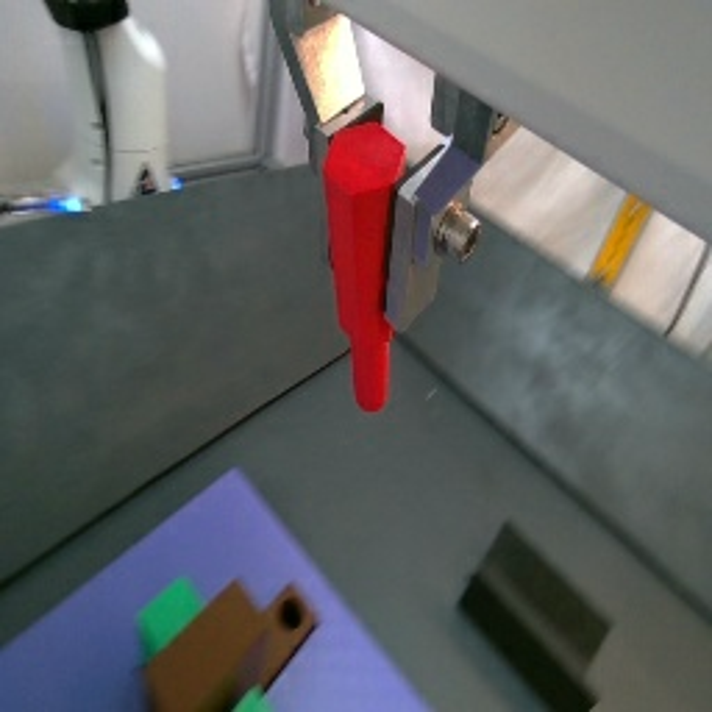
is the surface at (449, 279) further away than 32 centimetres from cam yes
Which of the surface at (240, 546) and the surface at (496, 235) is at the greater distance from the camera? surface at (496, 235)
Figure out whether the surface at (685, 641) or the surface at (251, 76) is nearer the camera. surface at (685, 641)
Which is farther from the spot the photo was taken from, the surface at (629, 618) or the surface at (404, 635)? surface at (629, 618)
